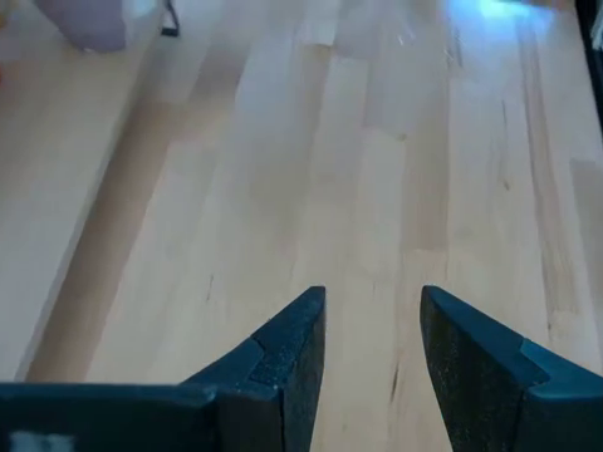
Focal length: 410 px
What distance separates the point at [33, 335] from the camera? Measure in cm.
28.9

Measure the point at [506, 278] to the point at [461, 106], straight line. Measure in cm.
21.1

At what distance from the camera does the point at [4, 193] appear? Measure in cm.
33.7

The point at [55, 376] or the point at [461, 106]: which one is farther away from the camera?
point at [461, 106]

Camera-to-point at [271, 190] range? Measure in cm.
40.1

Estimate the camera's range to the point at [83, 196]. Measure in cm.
33.9

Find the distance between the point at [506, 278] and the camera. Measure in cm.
37.0

